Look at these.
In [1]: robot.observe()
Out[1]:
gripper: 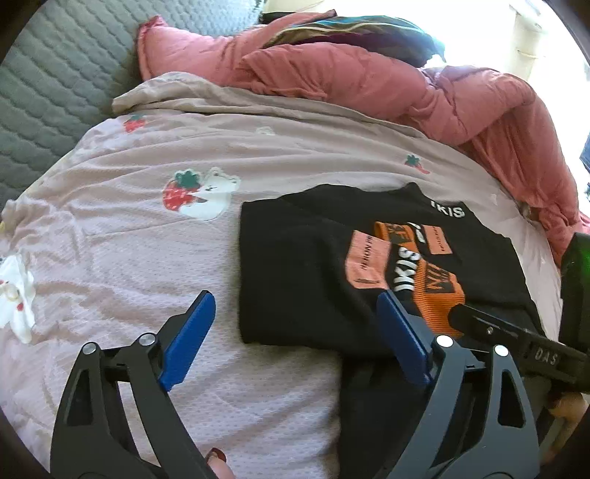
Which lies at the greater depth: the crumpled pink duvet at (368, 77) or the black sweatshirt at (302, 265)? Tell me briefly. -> I'd go with the crumpled pink duvet.
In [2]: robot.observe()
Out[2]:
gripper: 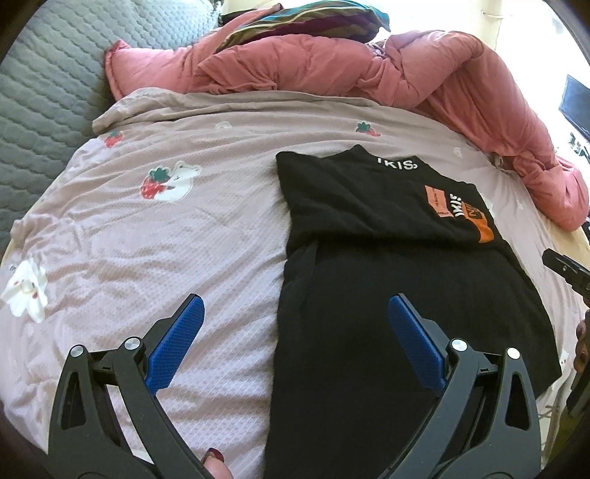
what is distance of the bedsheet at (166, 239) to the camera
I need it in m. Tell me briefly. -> Around 0.230m.
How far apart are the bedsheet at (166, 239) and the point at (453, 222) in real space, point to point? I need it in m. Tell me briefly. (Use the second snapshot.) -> roughly 0.385m
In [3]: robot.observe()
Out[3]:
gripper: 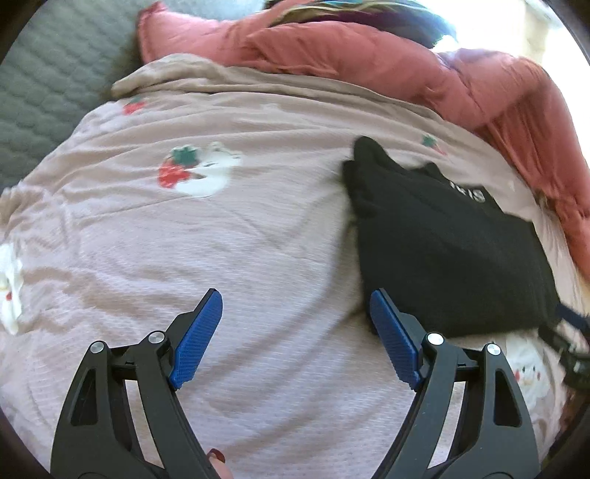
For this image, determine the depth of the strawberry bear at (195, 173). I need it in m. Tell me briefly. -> 0.219m from the camera.
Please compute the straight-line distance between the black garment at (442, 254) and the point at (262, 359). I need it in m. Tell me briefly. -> ~0.164m
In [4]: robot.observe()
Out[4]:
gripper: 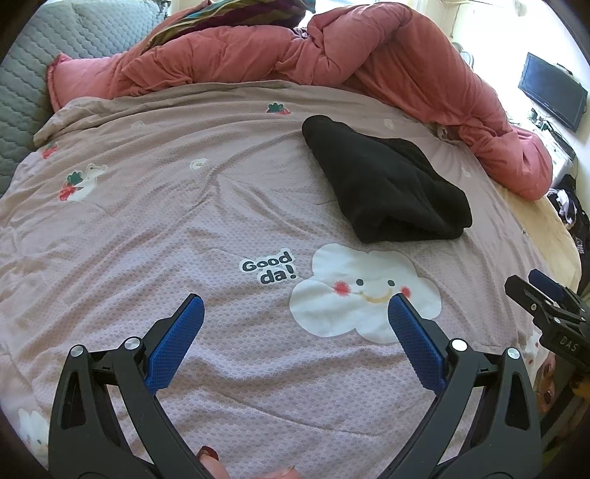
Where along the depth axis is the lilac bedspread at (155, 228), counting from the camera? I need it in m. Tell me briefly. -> Depth: 0.212m.
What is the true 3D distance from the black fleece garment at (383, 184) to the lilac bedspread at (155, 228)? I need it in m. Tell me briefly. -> My estimate is 0.247m.
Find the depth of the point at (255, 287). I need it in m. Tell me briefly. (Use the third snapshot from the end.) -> About 0.201m.
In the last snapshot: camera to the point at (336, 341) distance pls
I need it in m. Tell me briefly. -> It's 0.163m away.
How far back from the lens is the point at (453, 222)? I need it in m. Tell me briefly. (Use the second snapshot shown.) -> Maybe 0.277m.
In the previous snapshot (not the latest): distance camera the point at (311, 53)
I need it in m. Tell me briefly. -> About 0.348m.
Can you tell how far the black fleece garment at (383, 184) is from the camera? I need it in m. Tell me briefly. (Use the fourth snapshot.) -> The camera is 0.220m from the black fleece garment at (383, 184).
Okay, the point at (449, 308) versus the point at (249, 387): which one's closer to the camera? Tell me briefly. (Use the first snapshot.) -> That would be the point at (249, 387).
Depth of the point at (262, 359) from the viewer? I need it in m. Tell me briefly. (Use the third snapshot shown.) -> It's 0.118m away.
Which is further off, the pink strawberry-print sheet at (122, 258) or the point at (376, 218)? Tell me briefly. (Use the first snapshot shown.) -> The point at (376, 218), it's more distant.
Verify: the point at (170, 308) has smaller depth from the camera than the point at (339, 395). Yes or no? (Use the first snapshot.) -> no
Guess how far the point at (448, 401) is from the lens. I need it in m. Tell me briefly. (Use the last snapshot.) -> Maybe 0.038m.
